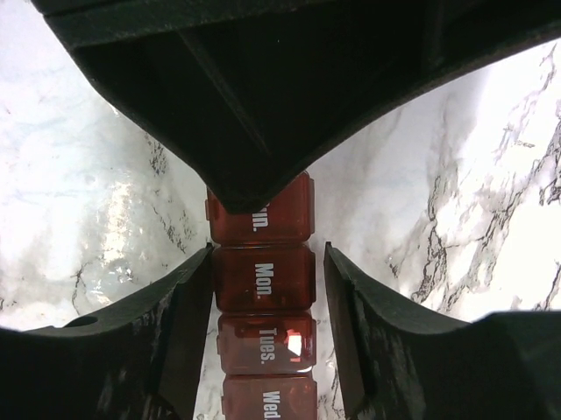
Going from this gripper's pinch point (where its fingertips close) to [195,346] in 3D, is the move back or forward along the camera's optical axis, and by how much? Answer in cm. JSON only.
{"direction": "back", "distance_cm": 3.6}

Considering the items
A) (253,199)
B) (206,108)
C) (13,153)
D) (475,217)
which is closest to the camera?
(206,108)

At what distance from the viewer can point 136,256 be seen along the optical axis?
0.15 m

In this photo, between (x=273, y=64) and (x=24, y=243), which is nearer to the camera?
(x=273, y=64)

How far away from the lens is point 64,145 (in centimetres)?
13.8

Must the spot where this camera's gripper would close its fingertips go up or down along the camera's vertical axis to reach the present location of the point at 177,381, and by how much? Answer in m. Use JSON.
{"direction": "down", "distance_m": 0.028}

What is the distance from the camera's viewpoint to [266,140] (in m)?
0.09

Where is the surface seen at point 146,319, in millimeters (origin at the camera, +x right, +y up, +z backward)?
(-31, -24, -78)

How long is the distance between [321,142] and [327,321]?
10.8 cm

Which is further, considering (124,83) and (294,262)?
(294,262)

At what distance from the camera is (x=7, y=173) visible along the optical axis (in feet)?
0.45

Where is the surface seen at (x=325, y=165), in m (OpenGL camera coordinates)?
(0.019, 0.020, -0.151)

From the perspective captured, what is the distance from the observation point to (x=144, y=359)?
74 mm

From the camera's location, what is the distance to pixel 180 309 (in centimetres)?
9.8

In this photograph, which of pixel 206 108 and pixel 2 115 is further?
pixel 2 115

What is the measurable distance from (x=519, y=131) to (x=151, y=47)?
0.531ft

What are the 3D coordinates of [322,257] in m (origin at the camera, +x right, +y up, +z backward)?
(0.018, -0.021, -0.159)

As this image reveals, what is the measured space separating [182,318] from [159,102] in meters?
0.06

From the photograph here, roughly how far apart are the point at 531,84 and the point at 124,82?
0.17 meters

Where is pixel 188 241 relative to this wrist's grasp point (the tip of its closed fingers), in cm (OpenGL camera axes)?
(-3.6, 0.6, -0.2)

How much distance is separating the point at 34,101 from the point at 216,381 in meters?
0.15

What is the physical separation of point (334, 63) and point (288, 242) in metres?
0.07

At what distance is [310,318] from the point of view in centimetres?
13.7

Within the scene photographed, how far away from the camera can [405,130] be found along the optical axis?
0.498 feet

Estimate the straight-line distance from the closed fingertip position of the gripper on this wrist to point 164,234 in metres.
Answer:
0.05

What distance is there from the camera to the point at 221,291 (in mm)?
132

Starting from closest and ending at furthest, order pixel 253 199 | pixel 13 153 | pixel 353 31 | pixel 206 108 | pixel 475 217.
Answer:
pixel 353 31 → pixel 206 108 → pixel 253 199 → pixel 13 153 → pixel 475 217
